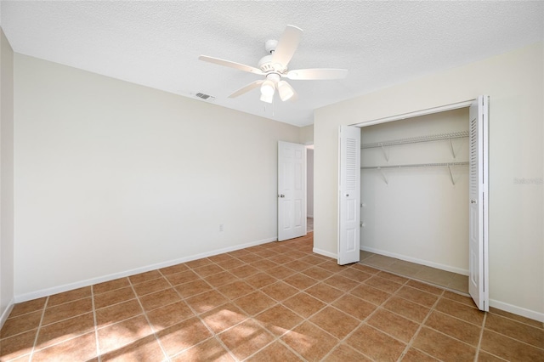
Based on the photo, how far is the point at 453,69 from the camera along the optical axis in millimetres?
2717

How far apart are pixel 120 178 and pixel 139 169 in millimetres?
269

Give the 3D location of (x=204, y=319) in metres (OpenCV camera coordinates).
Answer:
(-0.66, 1.35, 2.21)

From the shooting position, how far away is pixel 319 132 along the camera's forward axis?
13.7ft

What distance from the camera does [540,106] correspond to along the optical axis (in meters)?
2.20

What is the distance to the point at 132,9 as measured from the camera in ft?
6.02

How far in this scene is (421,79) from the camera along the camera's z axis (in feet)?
9.74

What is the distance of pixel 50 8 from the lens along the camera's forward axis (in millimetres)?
1834

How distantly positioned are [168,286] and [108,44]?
2812 mm

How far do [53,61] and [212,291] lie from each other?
329 centimetres

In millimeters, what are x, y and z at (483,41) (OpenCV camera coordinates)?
(2047, -1355, 2199)

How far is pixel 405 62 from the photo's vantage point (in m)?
2.59

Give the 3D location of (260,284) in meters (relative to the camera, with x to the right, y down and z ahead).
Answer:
(-0.15, 1.34, 2.96)

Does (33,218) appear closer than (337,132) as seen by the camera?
Yes

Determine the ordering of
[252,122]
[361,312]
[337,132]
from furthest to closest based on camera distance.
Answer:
[252,122] → [337,132] → [361,312]

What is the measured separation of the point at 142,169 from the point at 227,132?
5.24ft

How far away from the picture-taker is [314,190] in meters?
4.31

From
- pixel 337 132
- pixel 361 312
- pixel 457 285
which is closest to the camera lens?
pixel 361 312

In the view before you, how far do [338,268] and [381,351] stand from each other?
168cm

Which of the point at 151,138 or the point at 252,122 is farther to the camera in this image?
the point at 252,122

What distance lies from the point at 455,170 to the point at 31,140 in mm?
5392

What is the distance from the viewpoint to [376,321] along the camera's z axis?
85.6 inches

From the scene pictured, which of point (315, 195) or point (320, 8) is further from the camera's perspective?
point (315, 195)
